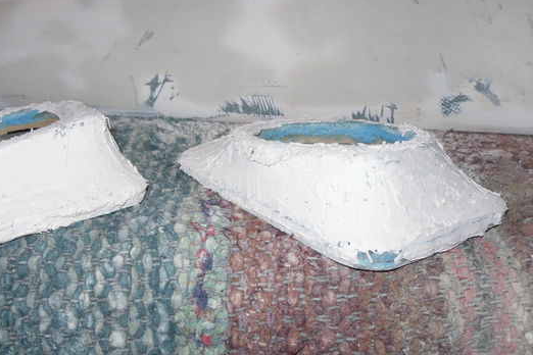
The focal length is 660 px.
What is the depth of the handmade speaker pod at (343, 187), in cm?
58.5
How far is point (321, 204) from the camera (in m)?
0.55
